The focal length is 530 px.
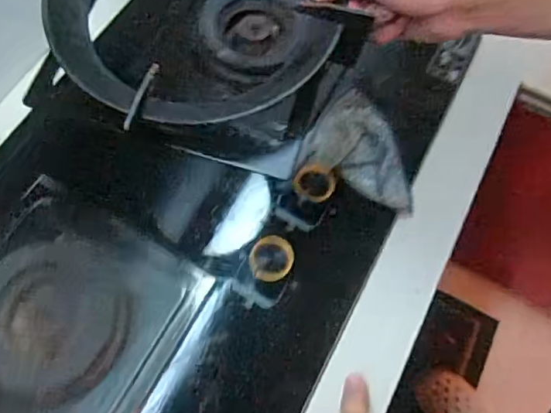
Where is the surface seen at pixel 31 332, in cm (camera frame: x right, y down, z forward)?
(-24.1, 12.3, 51.1)

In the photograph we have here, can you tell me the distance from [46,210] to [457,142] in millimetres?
503

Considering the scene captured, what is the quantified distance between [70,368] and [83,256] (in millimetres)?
109

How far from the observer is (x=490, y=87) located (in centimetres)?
69.6

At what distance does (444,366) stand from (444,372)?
1.3 cm

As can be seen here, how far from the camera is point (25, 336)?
509 millimetres

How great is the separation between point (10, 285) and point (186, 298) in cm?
17.6

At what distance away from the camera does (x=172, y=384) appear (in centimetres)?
52.9

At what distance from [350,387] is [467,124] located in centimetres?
36.5

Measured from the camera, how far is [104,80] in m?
0.388

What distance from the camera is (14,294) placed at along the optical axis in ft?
1.687

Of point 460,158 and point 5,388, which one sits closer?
point 5,388

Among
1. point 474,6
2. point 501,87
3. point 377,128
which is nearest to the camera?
point 474,6

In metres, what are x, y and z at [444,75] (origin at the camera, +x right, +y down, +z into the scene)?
(0.213, -0.169, 0.686)

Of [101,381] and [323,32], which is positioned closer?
[323,32]

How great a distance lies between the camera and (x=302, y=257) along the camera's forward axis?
583 millimetres

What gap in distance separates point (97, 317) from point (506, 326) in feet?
3.693

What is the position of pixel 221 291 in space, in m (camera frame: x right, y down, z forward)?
(-0.057, 0.086, 0.549)

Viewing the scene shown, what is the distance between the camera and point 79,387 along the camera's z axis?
0.508 m

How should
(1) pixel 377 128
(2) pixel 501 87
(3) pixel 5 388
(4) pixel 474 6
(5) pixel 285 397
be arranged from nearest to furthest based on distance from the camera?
(4) pixel 474 6, (3) pixel 5 388, (5) pixel 285 397, (1) pixel 377 128, (2) pixel 501 87

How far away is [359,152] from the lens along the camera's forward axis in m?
0.619

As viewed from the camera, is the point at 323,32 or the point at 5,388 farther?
the point at 5,388

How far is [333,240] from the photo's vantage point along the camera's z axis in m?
0.591
